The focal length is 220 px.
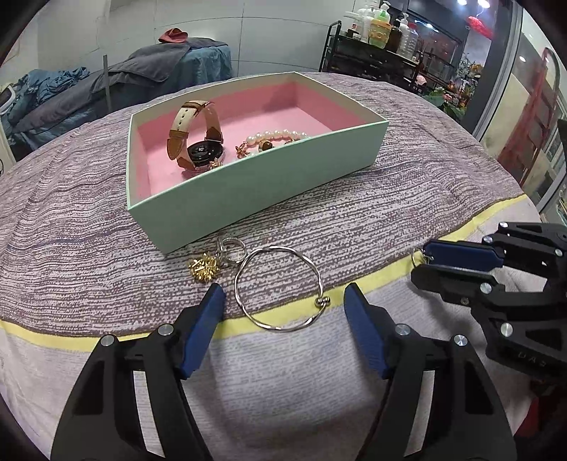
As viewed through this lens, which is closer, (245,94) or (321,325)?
(321,325)

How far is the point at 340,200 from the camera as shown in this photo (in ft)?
0.531

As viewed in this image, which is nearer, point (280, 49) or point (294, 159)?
point (294, 159)

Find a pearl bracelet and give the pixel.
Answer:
(279, 134)

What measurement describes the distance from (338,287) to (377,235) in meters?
0.050

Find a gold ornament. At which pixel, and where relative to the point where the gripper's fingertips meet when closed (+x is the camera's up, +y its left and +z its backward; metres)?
[202, 271], offset (0.009, 0.047, 0.008)

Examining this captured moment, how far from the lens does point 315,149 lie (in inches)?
5.27

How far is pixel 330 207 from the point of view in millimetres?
157

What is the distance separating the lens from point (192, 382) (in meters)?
0.084

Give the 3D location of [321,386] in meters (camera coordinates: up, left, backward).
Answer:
(-0.079, -0.019, -0.087)

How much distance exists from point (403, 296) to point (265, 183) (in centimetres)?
11.2

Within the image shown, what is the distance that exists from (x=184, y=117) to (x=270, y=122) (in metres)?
0.115

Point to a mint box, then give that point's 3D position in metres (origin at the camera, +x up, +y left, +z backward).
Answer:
[247, 184], at (0.026, 0.021, -0.126)

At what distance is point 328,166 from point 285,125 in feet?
0.337

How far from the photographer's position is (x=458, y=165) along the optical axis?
0.693 ft

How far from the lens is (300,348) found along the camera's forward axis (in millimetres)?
100

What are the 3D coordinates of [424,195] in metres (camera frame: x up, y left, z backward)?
(0.031, -0.130, -0.169)

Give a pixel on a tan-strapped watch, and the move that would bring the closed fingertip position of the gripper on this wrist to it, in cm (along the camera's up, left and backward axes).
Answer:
(198,141), offset (12.5, 8.7, -7.2)

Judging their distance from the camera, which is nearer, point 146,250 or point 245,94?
point 146,250

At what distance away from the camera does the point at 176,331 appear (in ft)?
0.236

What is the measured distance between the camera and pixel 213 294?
10.3cm

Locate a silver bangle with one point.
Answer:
(236, 289)
